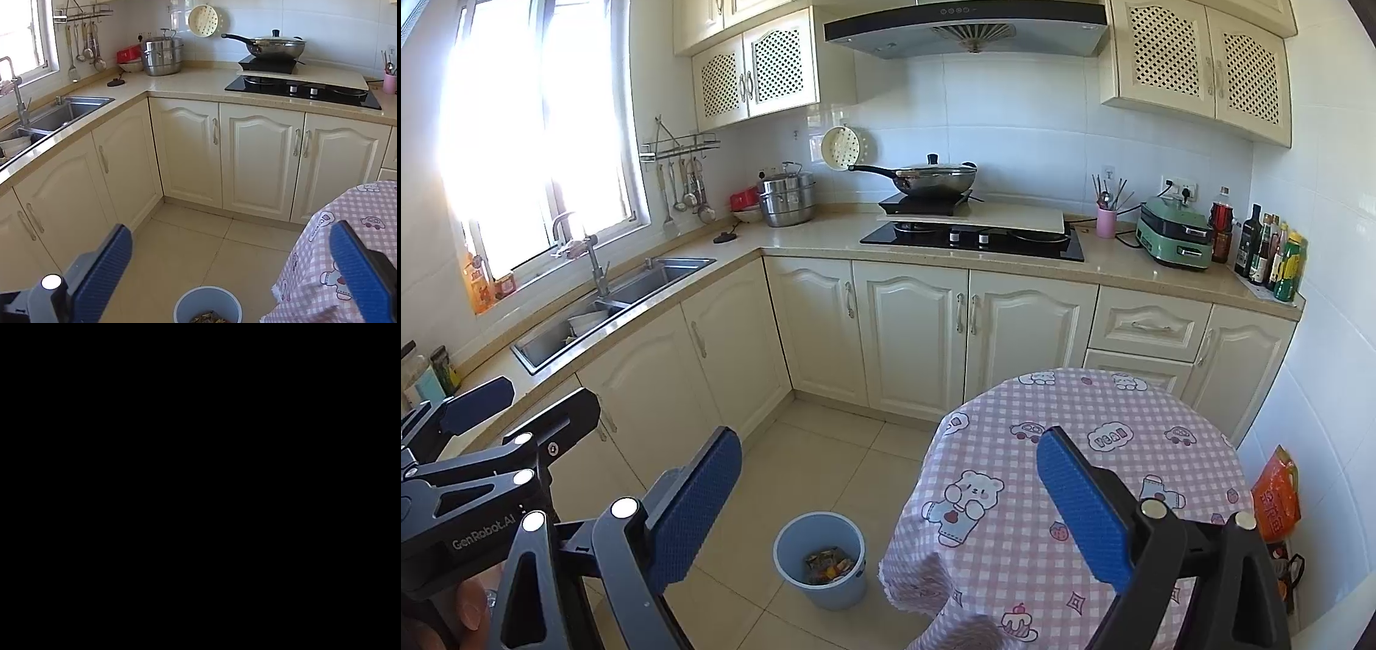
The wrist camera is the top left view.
which one is more distant the tiled floor at [184, 244] or the lidded wok at [273, 44] -> the tiled floor
1.1 m — is point [146, 85] closer than that to the camera? -> no
Need the closer of point [345, 21] and point [231, 70] to the camera. -> point [345, 21]
Could you work out the distance between the tiled floor at [184, 244] and the sink at [53, 118] (m)? -> 1.02 m
Determine whether point [290, 234] is positioned farther from the camera than point [121, 305]. -> yes
What distance separates the sink at [53, 118] from the camera (m)? -> 1.30 m
